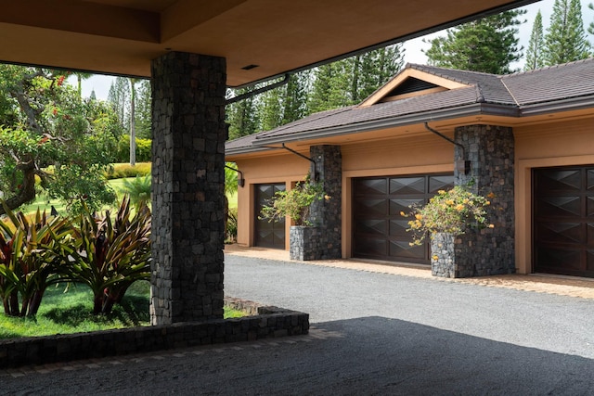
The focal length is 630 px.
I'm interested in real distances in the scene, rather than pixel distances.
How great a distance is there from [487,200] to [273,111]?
24.6m

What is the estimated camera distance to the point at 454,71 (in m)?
16.1

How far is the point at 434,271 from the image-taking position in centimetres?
1260

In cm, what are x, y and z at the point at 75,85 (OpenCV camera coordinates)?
(-417, -211, 1183)

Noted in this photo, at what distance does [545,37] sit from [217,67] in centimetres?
3125

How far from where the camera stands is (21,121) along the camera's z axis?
36.7ft

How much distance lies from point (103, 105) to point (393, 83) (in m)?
7.54

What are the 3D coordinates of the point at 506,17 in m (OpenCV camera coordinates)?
(11.13, -9.63, 33.41)

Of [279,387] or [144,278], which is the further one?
[144,278]

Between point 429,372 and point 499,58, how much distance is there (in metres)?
31.2

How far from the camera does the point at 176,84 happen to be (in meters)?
6.70

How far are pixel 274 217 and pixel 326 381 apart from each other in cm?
1430

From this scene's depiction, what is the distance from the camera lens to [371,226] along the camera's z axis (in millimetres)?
15797

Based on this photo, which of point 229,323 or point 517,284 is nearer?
point 229,323

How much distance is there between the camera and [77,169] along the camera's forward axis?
10797 millimetres

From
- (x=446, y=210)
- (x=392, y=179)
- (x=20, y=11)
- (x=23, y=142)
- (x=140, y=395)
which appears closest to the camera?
(x=140, y=395)

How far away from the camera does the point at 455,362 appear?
5672 mm

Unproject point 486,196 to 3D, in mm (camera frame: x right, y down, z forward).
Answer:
(3749, -37, 12406)

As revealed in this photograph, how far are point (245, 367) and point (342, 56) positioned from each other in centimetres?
354

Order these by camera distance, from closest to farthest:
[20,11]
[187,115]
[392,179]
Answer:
[20,11] → [187,115] → [392,179]

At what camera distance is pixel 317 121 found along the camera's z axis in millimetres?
17219

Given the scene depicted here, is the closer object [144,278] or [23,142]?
[144,278]

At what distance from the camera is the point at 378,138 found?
593 inches
